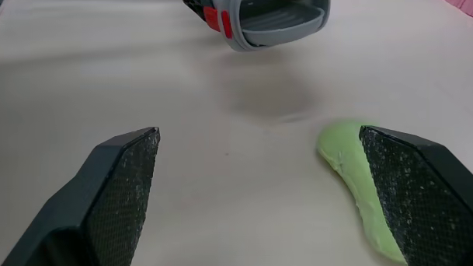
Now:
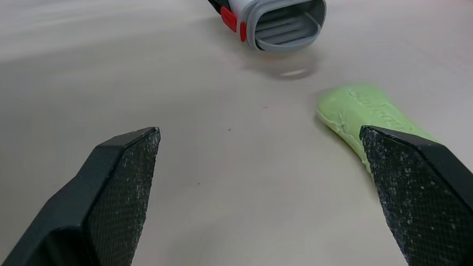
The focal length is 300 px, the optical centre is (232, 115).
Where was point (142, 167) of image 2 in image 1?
on the gripper
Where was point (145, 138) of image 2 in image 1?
on the gripper
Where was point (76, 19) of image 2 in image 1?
[97, 21]
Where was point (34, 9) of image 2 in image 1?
[60, 8]
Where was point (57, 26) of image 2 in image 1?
[79, 26]
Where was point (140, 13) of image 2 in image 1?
[159, 20]
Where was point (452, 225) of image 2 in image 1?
on the gripper
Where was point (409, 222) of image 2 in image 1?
on the gripper
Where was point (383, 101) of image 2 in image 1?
hidden
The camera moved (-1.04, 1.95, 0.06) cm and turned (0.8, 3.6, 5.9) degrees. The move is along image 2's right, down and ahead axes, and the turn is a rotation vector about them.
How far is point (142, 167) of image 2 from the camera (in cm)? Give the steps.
In image 1: it moves with the camera, so can't triangulate
Estimated depth ≈ 8.6 cm
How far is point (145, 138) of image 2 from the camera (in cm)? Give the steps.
In image 1: it moves with the camera, so can't triangulate
Estimated depth ≈ 9.0 cm
